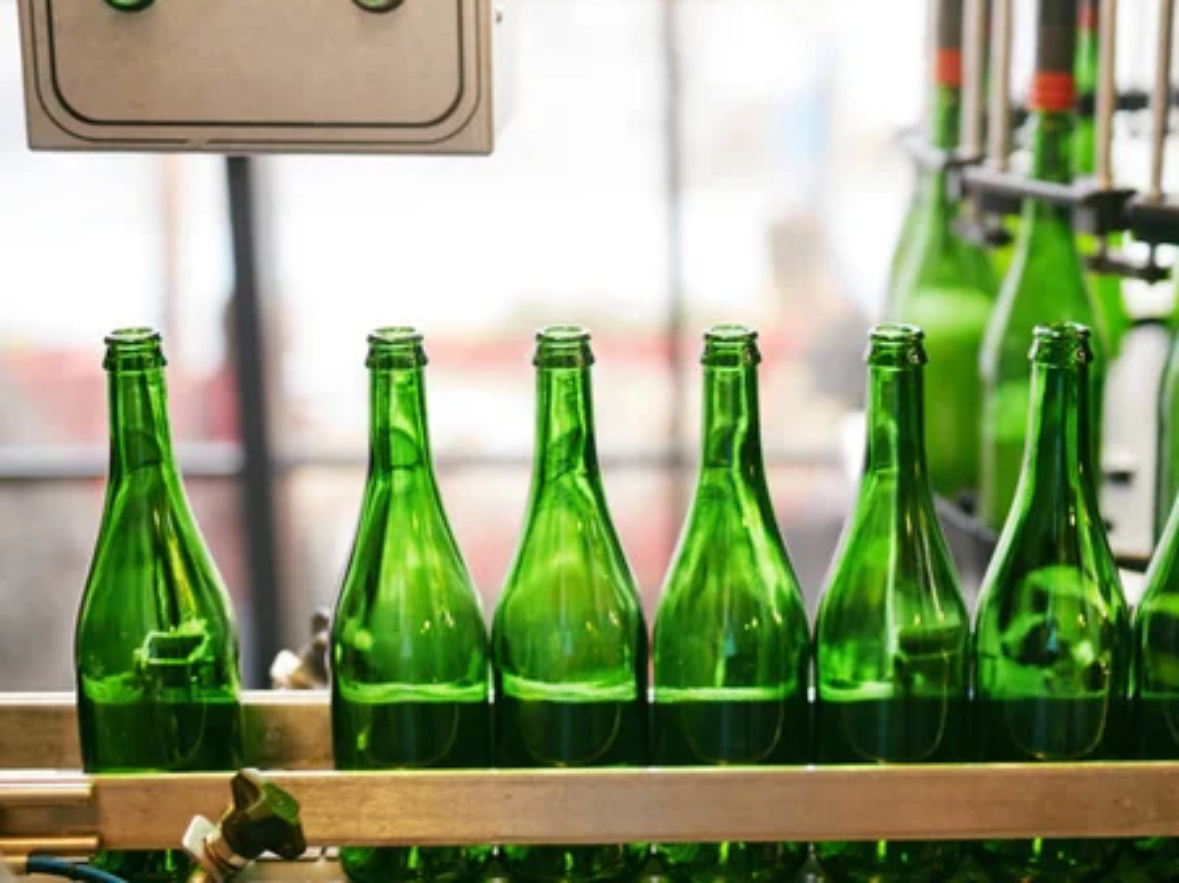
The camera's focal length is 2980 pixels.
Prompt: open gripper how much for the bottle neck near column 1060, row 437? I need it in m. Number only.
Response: 0.03

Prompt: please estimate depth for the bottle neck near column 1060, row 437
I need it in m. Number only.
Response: 1.71

